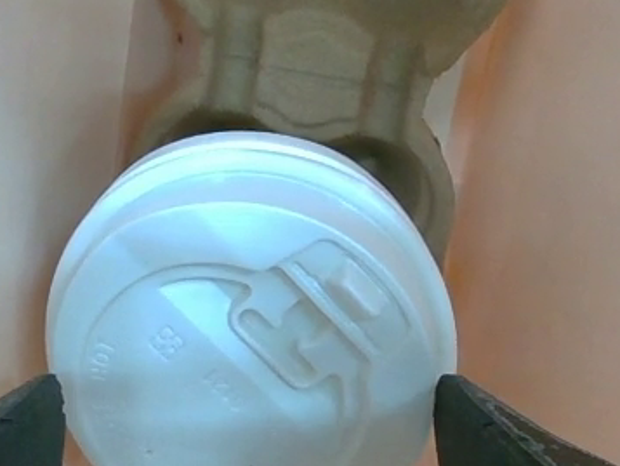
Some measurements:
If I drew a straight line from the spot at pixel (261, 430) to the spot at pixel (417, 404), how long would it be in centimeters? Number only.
3

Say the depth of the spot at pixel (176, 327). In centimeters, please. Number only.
14

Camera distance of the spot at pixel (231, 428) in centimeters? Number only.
15

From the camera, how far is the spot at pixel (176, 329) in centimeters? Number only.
14

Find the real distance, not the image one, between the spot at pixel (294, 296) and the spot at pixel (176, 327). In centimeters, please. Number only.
2

